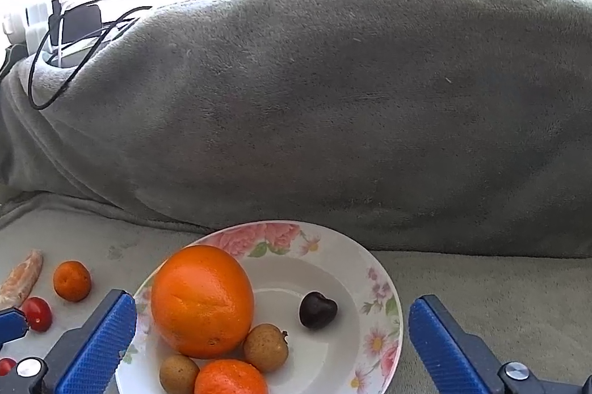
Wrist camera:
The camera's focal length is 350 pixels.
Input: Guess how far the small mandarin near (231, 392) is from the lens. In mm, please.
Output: 156
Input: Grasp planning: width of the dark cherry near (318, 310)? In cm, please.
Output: 2.3
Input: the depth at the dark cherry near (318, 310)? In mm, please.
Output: 207
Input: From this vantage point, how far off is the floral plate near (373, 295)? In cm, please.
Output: 20.1
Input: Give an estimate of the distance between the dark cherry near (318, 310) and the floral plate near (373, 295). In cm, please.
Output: 3.6
